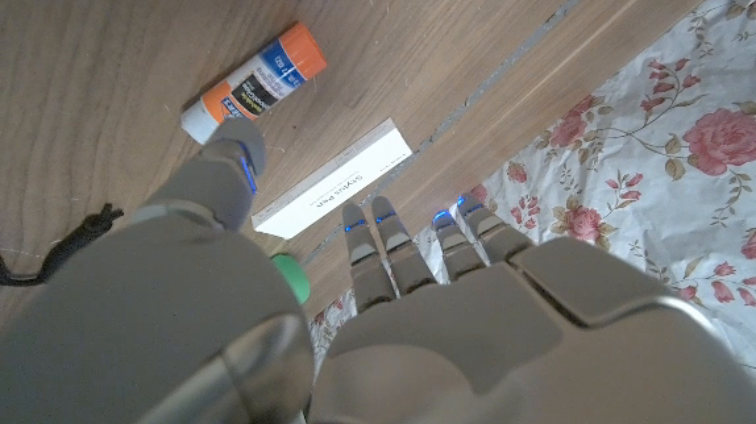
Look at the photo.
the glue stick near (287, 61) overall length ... 10 cm.
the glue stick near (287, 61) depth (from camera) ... 18 cm.
